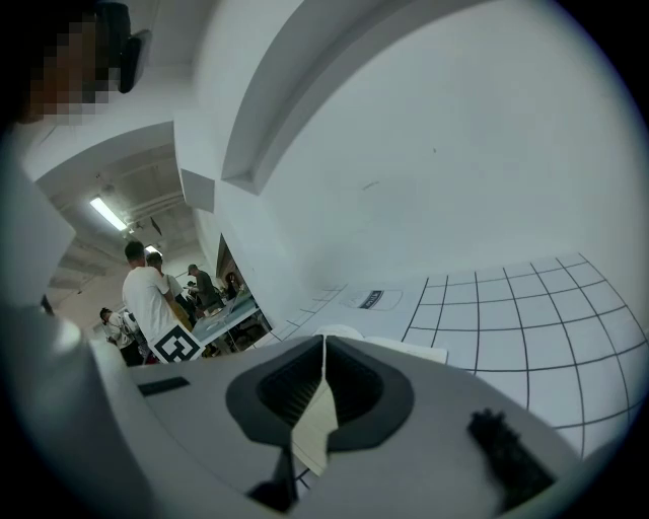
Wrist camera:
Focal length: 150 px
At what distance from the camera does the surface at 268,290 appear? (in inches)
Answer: 29.1
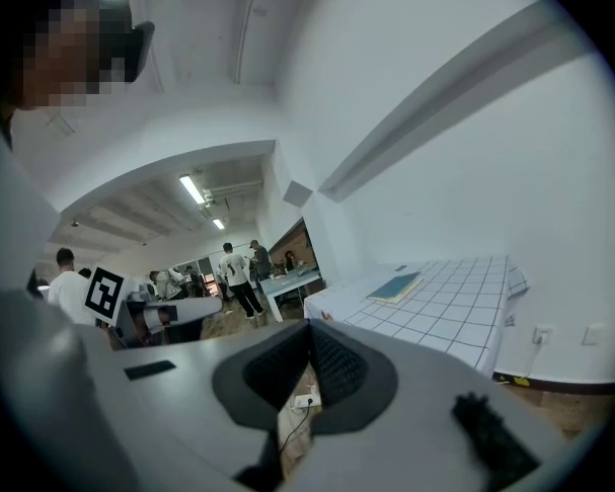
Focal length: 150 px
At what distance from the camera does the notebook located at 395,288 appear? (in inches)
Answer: 22.9
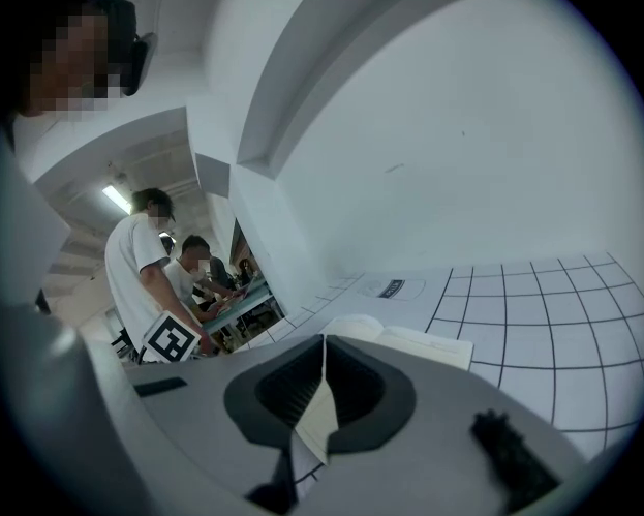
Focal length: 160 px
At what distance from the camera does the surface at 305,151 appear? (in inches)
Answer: 20.8
